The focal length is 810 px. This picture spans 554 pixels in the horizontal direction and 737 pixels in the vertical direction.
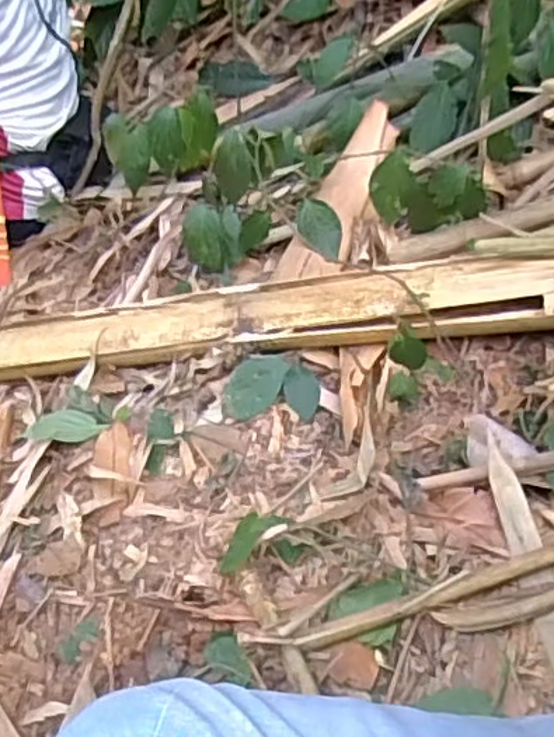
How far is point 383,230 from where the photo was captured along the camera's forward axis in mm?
912

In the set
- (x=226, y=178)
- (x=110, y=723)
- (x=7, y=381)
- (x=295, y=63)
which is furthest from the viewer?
(x=295, y=63)

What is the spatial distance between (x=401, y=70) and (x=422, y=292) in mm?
468

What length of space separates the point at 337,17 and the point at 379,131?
54.9 centimetres

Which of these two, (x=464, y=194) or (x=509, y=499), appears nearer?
(x=509, y=499)

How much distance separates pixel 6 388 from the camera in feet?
3.202

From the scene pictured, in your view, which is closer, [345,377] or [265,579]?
[265,579]

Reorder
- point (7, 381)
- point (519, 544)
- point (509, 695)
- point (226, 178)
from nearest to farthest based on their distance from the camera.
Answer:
point (509, 695) < point (519, 544) < point (226, 178) < point (7, 381)

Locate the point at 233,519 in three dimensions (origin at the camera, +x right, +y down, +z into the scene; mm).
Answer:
(-40, 138, 736)

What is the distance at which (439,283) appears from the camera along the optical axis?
2.696 ft

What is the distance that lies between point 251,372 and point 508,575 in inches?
13.19

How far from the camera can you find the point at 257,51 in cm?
149.3

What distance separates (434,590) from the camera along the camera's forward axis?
2.061 ft

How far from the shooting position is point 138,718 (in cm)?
47.8

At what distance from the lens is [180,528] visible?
0.751 meters

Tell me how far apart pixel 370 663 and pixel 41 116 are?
0.973 metres

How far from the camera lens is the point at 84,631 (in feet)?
2.213

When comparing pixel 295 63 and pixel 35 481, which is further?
pixel 295 63

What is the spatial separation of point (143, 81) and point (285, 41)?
28.2 centimetres

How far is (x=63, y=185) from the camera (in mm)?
1274

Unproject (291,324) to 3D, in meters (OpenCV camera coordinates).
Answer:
(0.014, -0.046, 0.857)

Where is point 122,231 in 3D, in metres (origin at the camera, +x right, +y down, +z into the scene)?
(-0.219, -0.194, 1.146)

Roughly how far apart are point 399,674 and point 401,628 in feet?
0.114
